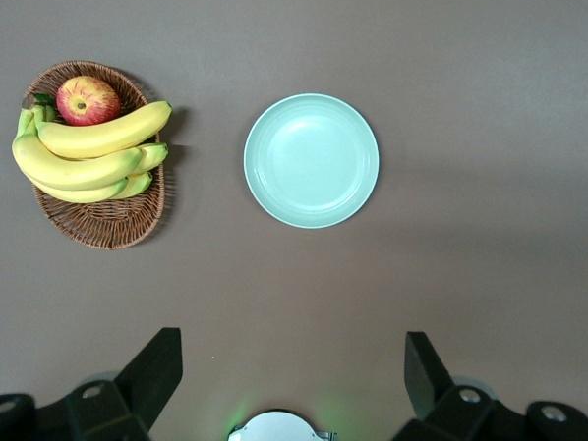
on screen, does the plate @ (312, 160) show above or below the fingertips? Above.
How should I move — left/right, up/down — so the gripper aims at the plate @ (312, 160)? Right 0.1cm / up 10.0cm.
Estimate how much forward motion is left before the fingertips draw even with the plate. 42.5cm.
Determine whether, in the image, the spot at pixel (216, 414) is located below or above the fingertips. Below.
